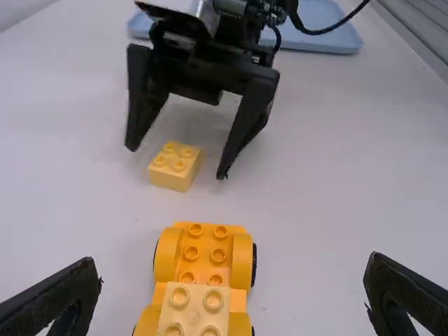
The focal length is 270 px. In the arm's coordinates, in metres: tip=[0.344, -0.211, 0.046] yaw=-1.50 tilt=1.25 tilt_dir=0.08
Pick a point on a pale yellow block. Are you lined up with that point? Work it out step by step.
Pale yellow block: pixel (194, 309)
Where the gripper would land if lowered vertically: (231, 314)
Error right in the image: about -0.018 m
Error up in the image: about 0.001 m
Image right, in the arm's axes = (cos(yaw), sin(yaw)) = (cos(-1.50), sin(-1.50)) = (0.071, -0.997)
Image up, in the arm's axes = (-sin(yaw), cos(yaw)) = (0.997, 0.071)
Move = error right * image right + error up * image up = -0.018 * (0.071, -0.997) + 0.001 * (0.997, 0.071) = (0.000, 0.018) m
Goal = tip + move = (0.344, -0.211) + (0.000, 0.018) = (0.344, -0.193) m
Length of the move = sqrt(0.000^2 + 0.018^2) = 0.018 m
Lined up (within 0.02 m)? 0.018 < 0.02, so yes
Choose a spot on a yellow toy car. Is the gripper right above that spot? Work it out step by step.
Yellow toy car: pixel (204, 262)
Where the gripper would land if lowered vertically: (231, 314)
Error right in the image: about -0.017 m
Error up in the image: about 0.033 m
Image right, in the arm's axes = (cos(yaw), sin(yaw)) = (cos(-1.50), sin(-1.50)) = (0.071, -0.997)
Image up, in the arm's axes = (-sin(yaw), cos(yaw)) = (0.997, 0.071)
Move = error right * image right + error up * image up = -0.017 * (0.071, -0.997) + 0.033 * (0.997, 0.071) = (0.032, 0.019) m
Goal = tip + move = (0.344, -0.211) + (0.032, 0.019) = (0.376, -0.192) m
Length of the move = sqrt(0.032^2 + 0.019^2) = 0.037 m
Lined up (within 0.02 m)? 0.037 >= 0.02, so no
